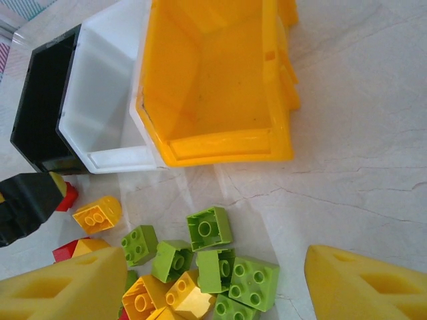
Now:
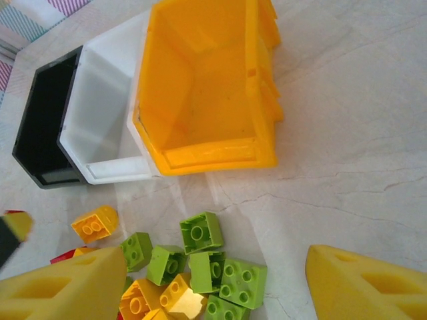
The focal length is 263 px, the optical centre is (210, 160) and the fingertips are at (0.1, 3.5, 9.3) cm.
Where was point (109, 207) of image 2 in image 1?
[111, 198]
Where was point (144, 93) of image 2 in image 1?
[148, 78]
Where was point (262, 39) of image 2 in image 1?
[280, 17]
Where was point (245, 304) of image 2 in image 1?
[257, 306]
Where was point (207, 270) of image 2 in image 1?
[215, 269]
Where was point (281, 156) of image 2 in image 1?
[297, 148]
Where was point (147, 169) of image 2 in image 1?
[151, 160]
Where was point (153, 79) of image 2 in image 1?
[157, 62]
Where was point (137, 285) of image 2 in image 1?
[142, 282]
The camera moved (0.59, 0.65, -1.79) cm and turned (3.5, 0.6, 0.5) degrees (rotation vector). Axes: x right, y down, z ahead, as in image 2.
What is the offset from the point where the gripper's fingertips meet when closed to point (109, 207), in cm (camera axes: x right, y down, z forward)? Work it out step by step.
In image 1: (111, 198)
Lens distortion: small
With the camera's turn undone = (111, 198) rotated by (-3.5, -0.6, -0.5) degrees = (107, 216)
Disparity in y = 216 - 207 = 9 px, too small to triangulate
Estimated depth ≈ 32.2 cm
Right of the camera = (x - centre x) * depth / focal length = (109 - 210) * 32.2 / 263 = -12.4 cm
Down from the camera = (y - centre y) * depth / focal length = (207 - 160) * 32.2 / 263 = 5.8 cm
From the fingertips = (right, down, depth) - fingertips = (-12.4, 5.8, 32.2) - (0.1, 3.5, 9.3) = (-12.5, 2.3, 22.9) cm
Is that point where the fingertips would close? no
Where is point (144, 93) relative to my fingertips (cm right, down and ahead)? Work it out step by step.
In image 1: (148, 78)
Lens distortion: small
With the camera's turn undone = (148, 78) rotated by (-3.5, -0.6, -0.5) degrees = (146, 96)
Disparity in y = 96 - 93 = 3 px, too small to triangulate
Estimated depth ≈ 24.7 cm
Right of the camera = (x - centre x) * depth / focal length = (144 - 210) * 24.7 / 263 = -6.2 cm
Down from the camera = (y - centre y) * depth / focal length = (93 - 160) * 24.7 / 263 = -6.3 cm
From the fingertips = (right, down, depth) - fingertips = (-6.2, -6.3, 24.7) - (0.1, 3.5, 9.3) = (-6.3, -9.8, 15.4) cm
Is that point where the fingertips would close? no
